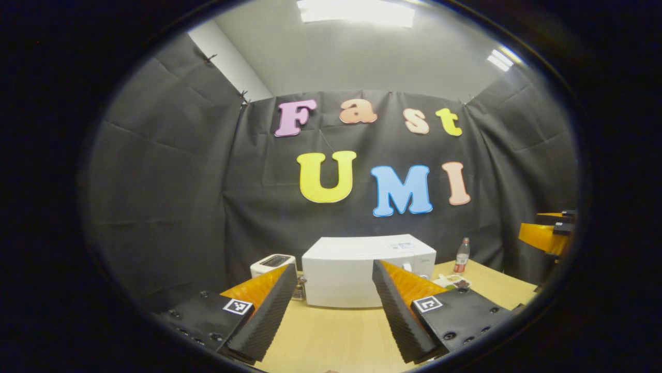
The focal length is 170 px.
The actual distance between the spot at (x=410, y=243) and the white toaster at (x=272, y=264) is close to 0.552m.
The distance from the camera to the spot at (x=447, y=117) minus the distance to the white microwave oven at (x=357, y=274) comes out to 0.526m.
As far as I can tell, the white toaster at (x=272, y=264) is 0.583m from the camera.
